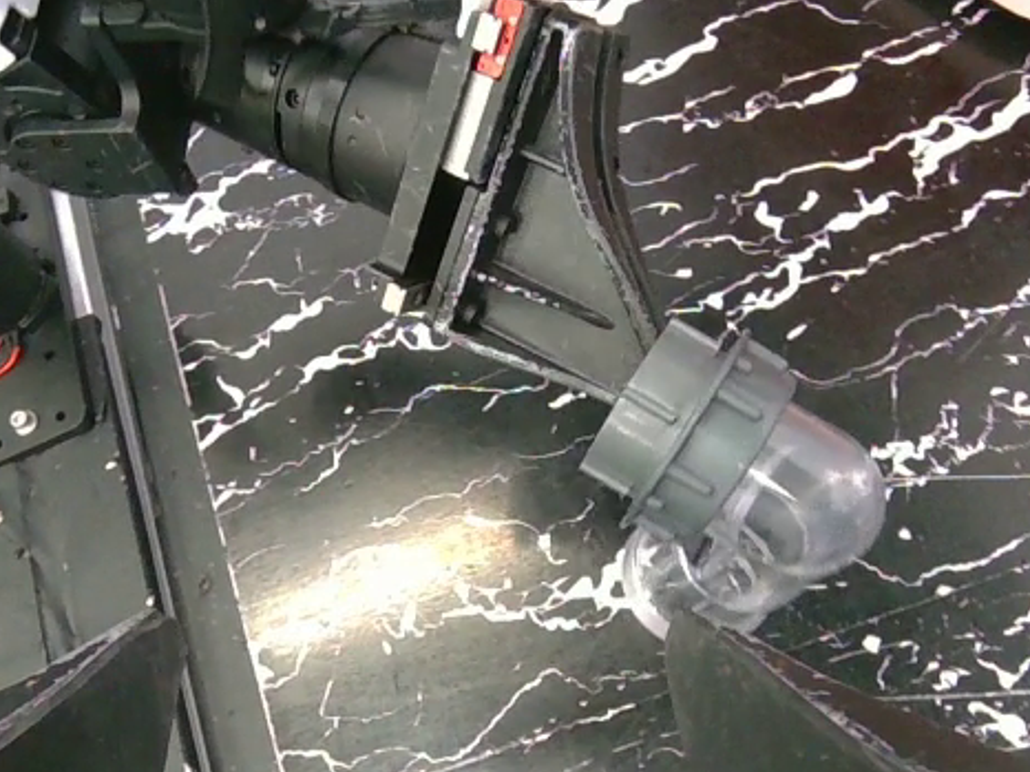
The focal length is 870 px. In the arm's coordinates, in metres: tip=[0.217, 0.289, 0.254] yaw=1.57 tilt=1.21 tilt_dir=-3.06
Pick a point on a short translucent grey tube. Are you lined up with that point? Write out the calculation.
Short translucent grey tube: at (776, 516)
Spot straight below the gripper: (548, 727)
Gap right in the picture ≈ 0.080 m
Gap up in the picture ≈ 0.045 m
Picture right, in the arm's axes = (cos(yaw), sin(yaw)) = (cos(1.57), sin(1.57)) = (0.001, 1.000)
Picture up, in the arm's axes = (-sin(yaw), cos(yaw)) = (-1.000, 0.001)
Move = gap right × picture right + gap up × picture up = 0.080 × (0.001, 1.000) + 0.045 × (-1.000, 0.001) = (-0.045, 0.080) m
New position = tip + move = (0.217, 0.289) + (-0.045, 0.080) = (0.172, 0.369) m
Length of the move = √((-0.045)² + 0.080²) = 0.092 m
Lined up (within 0.02 m)? 0.092 ≥ 0.02, so no
